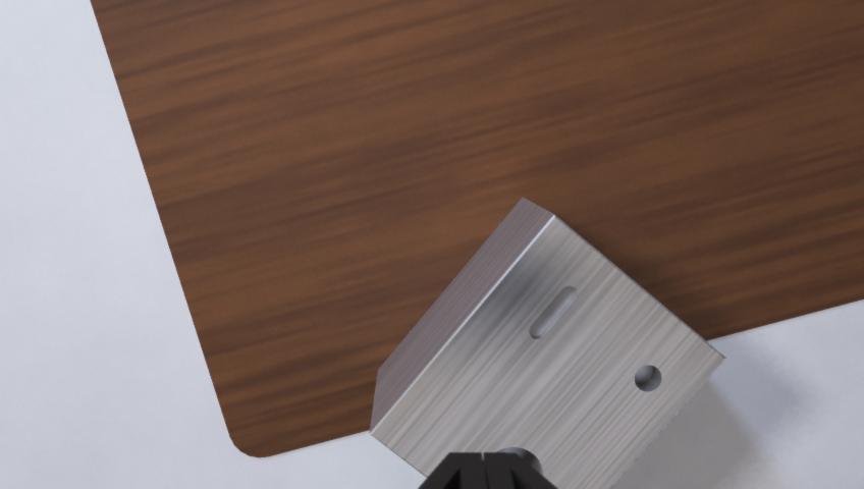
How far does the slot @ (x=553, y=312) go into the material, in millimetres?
3
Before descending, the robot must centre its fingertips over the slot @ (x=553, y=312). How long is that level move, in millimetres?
26
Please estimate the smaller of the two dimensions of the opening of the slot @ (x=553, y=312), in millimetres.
4
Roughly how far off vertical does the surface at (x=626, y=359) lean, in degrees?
90
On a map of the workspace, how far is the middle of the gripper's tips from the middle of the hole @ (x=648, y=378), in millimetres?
53
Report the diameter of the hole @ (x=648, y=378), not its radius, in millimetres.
7
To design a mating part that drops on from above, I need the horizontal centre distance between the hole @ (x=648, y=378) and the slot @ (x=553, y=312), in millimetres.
31
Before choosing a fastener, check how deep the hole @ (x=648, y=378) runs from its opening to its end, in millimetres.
7
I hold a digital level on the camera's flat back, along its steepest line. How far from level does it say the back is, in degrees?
8
